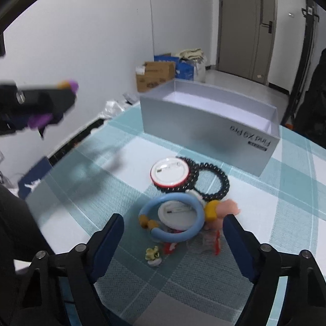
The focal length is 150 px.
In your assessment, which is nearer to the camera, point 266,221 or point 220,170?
point 266,221

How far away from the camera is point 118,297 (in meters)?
0.09

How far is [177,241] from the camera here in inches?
4.01

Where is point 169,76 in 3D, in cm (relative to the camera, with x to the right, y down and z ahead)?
(3.7, -61.5, 97.6)

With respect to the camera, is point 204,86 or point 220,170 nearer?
point 220,170

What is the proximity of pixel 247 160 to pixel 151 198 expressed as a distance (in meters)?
0.12

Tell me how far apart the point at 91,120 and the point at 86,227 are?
0.99 metres

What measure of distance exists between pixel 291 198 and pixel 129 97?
3.802 feet

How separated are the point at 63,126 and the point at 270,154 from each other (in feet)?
3.35

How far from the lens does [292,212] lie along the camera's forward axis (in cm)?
12.6

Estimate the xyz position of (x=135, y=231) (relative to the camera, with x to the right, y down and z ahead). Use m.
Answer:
(-0.026, 0.063, 0.133)

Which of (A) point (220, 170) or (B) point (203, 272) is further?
(A) point (220, 170)

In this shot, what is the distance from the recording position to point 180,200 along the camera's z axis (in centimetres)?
13.8

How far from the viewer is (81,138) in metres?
0.90

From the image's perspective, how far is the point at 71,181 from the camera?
0.588 feet

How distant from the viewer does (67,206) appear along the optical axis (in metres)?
0.15

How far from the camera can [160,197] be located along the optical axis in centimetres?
14.4

